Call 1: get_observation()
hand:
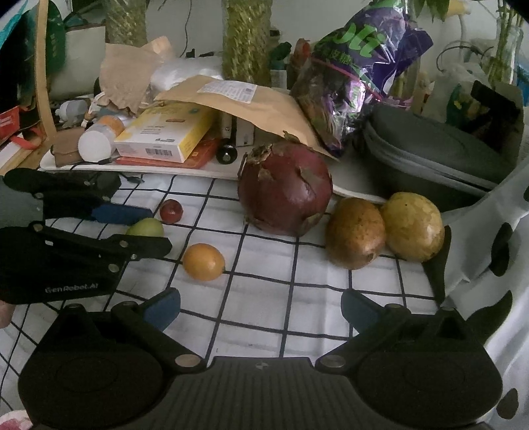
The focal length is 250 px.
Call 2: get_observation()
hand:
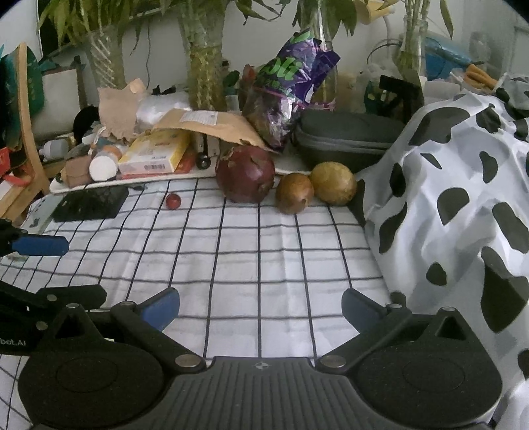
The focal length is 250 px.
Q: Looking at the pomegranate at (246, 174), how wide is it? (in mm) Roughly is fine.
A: 76
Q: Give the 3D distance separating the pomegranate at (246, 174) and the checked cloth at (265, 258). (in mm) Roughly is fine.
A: 102
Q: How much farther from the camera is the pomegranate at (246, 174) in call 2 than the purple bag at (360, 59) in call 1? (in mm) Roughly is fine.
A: 88
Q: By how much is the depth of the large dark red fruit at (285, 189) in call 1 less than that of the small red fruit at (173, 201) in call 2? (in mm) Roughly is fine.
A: 148
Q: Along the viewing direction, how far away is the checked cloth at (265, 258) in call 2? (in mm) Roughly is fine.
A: 261
